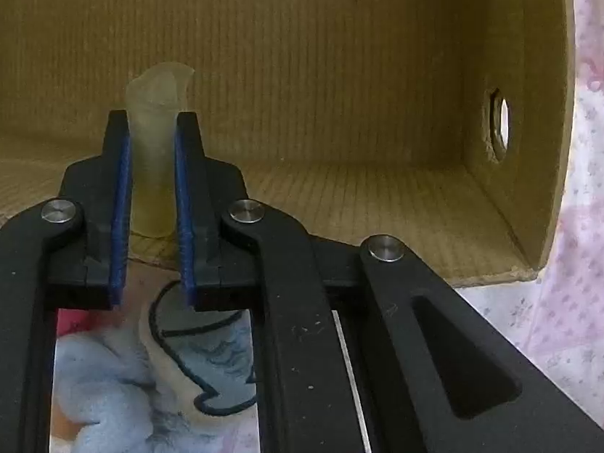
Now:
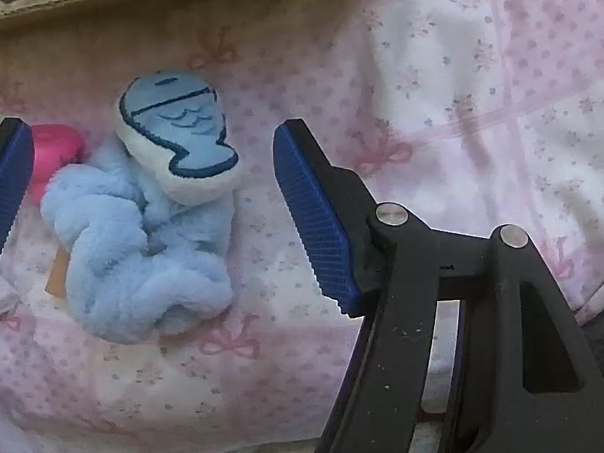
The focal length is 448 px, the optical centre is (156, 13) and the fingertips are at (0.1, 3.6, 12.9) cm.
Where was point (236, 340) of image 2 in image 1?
out of view
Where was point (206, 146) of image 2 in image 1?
[235, 386]
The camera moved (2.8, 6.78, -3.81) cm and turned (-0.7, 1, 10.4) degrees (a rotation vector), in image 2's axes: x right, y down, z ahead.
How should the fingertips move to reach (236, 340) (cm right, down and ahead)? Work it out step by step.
Match in image 1: out of view, so can't triangulate
Depth by eye ≈ 13.5 cm
Right of the camera ≈ 3.0 cm
Down from the camera ≈ 12.4 cm
Offset = (right, down, depth) - fingertips = (3.0, 12.4, 13.5) - (0.1, 3.6, 12.9) = (2.9, 8.8, 0.6) cm
Between the fingers? no
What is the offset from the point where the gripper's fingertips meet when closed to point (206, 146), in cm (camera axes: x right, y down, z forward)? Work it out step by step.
Match in image 1: (235, 386)
Lens distortion: too large to triangulate
Depth by eye ≈ 14.6 cm
Right of the camera ≈ 1.7 cm
Down from the camera ≈ 4.5 cm
Offset = (right, down, depth) - fingertips = (1.7, 4.5, 14.6) - (0.1, 3.6, 12.9) = (1.6, 0.9, 1.7) cm
Between the fingers? maybe
